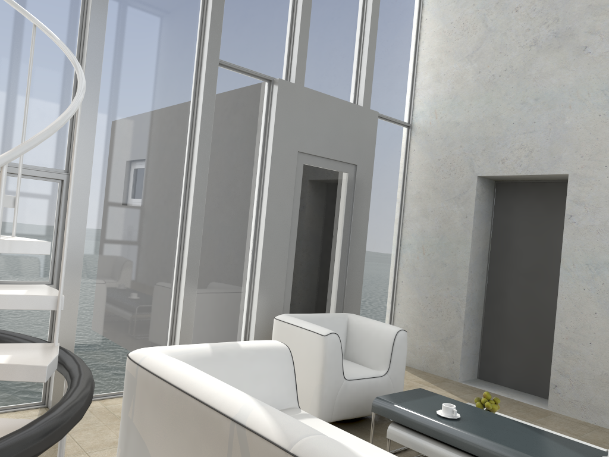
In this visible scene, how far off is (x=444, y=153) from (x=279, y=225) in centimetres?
211

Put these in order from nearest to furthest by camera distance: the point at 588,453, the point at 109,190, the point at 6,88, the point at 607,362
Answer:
the point at 588,453, the point at 6,88, the point at 109,190, the point at 607,362

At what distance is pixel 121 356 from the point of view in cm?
398

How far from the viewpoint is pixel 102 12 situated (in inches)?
143

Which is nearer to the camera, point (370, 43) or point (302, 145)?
point (302, 145)

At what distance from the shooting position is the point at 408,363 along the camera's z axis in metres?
5.82

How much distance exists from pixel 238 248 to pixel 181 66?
5.17ft

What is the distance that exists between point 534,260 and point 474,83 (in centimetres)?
191

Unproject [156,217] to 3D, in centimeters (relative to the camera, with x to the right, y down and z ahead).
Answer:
(-115, -9, 410)

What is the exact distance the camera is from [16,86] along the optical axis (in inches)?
135

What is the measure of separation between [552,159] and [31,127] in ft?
14.0

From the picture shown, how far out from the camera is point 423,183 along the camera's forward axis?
5.87 metres

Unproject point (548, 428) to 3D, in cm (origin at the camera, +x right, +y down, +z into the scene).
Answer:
(193, 158, 416)

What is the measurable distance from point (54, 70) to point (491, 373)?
483cm

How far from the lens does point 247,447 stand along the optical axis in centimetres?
177

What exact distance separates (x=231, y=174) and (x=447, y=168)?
2.44 metres

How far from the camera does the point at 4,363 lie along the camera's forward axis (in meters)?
1.84

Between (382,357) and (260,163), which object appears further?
(260,163)

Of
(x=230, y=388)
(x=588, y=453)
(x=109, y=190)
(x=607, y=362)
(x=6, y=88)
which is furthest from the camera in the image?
(x=607, y=362)

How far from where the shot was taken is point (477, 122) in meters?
5.41

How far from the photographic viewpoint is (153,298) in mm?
4124

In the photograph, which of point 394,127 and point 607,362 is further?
point 394,127

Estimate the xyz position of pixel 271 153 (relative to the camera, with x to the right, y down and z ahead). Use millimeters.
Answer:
(-292, -665, 4663)
